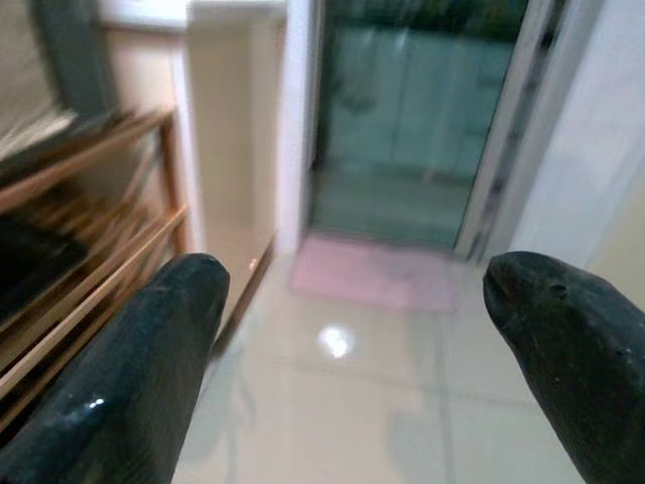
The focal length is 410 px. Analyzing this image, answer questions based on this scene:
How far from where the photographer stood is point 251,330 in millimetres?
1065

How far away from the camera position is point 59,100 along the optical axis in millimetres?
461

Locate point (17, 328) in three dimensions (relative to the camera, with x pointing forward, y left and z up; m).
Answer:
(0.488, 0.367, -0.110)

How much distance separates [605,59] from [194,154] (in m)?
0.901

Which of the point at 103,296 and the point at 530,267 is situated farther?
the point at 103,296

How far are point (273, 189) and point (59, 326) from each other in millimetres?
767

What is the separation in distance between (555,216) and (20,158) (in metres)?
1.145

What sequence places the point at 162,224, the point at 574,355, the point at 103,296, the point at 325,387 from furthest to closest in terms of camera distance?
the point at 325,387 > the point at 162,224 > the point at 103,296 > the point at 574,355

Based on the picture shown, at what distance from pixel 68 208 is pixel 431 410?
84.6 cm

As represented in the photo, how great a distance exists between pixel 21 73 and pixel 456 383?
0.962 meters

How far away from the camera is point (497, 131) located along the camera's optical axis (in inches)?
45.25

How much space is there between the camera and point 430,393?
3.053 feet

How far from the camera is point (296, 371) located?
3.169 feet

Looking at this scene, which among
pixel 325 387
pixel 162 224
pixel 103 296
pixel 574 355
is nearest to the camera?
pixel 574 355

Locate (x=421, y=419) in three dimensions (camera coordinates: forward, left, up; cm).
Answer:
(88.3, -21.3, -39.9)

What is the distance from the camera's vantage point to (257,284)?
1207 mm

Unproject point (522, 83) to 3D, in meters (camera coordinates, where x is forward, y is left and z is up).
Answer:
(1.078, -0.527, 0.405)

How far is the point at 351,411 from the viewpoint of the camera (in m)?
0.893

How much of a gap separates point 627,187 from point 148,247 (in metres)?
1.100

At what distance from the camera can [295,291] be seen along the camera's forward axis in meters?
1.191

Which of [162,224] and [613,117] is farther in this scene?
[613,117]

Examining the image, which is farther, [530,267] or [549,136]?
[549,136]

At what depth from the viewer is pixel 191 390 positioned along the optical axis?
8.1cm
